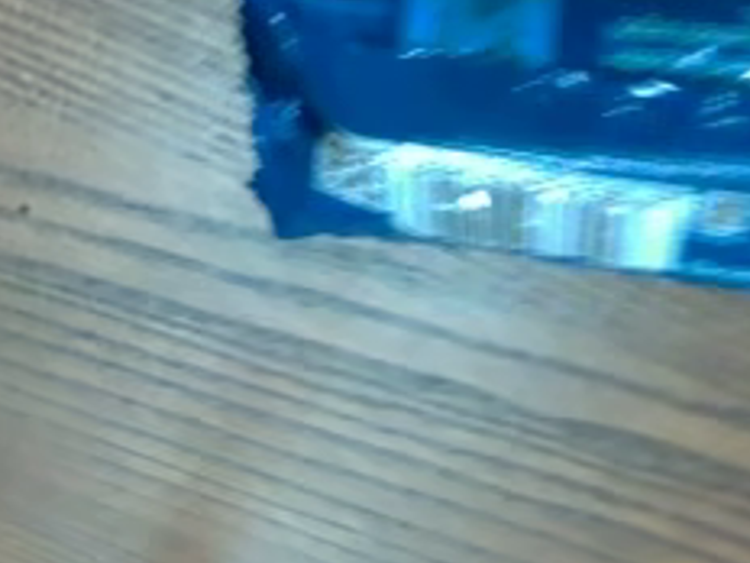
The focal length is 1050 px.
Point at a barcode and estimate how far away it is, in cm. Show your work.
Pixel: (457, 195)
Endpoints: (318, 174), (689, 231)
Size in pixels = √((689 - 318)² + (231 - 174)²) = 375 px
Real size ≈ 5.1 cm
Depth = focal length × real size / size in pixels = 1050 × 5.1 / 375 = 14.3 cm
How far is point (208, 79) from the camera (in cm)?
17.3
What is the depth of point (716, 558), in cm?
20.3
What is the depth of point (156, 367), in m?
0.215
